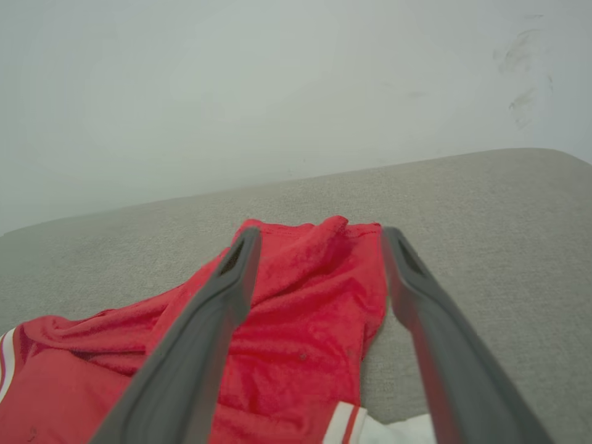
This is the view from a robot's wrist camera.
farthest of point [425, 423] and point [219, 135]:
point [219, 135]
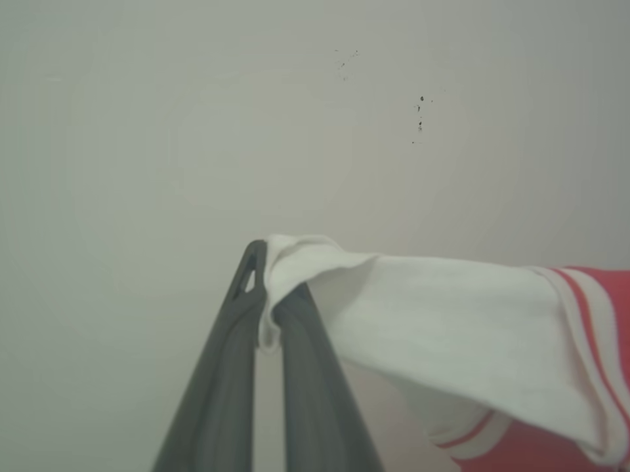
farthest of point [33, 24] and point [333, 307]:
point [33, 24]
